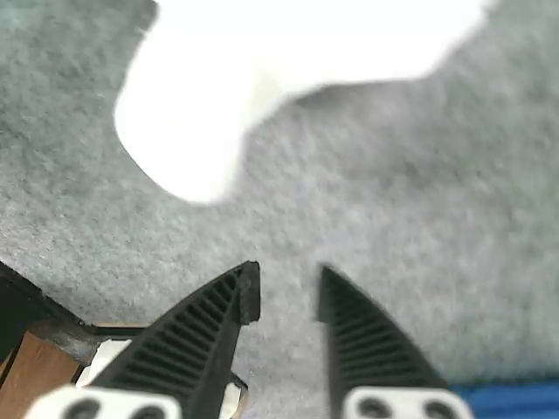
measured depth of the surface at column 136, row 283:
22.6 cm
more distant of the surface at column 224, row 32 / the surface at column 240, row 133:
the surface at column 240, row 133
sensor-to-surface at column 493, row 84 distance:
14.5 cm
